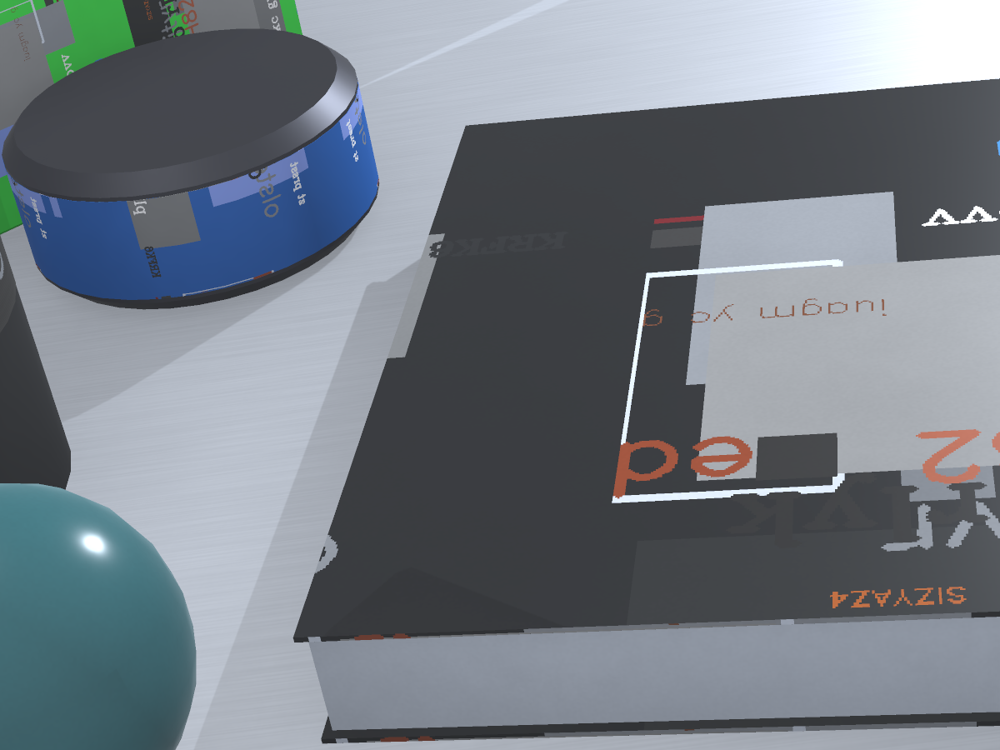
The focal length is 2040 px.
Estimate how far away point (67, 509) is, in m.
0.30
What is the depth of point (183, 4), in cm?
52.3
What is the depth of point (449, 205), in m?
0.44
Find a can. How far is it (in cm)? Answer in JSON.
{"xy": [192, 167], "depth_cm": 44.5}
